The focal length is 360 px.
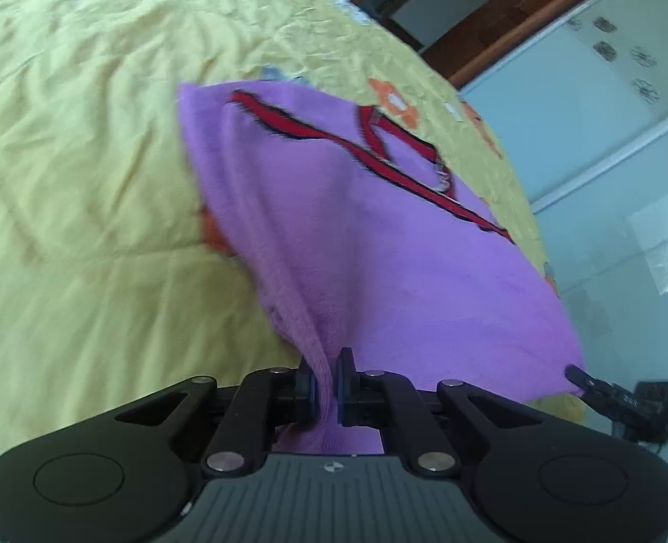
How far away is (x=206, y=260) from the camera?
0.602 ft

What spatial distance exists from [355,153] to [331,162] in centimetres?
5.3

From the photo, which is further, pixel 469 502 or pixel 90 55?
pixel 90 55

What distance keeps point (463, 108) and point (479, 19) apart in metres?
2.129

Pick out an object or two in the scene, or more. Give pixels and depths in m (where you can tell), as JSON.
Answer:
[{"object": "yellow bedspread", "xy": [72, 191], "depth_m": 0.143}, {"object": "purple garment", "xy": [385, 259]}]

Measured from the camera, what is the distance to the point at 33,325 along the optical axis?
110 millimetres

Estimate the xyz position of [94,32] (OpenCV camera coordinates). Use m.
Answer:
(-0.176, -0.176, 0.175)

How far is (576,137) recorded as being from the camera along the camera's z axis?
36.89 inches

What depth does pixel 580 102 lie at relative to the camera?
943 mm

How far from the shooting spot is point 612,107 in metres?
0.833

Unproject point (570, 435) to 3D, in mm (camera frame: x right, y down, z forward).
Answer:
(53, 36, 61)

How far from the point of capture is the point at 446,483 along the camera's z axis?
0.054 m

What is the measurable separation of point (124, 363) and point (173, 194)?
0.097 m

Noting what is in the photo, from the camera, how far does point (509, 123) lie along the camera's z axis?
3.924ft

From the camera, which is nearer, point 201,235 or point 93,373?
point 93,373

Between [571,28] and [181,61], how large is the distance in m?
1.606

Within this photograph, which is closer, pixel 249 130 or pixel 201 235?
pixel 201 235

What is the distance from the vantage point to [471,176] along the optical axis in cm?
54.3
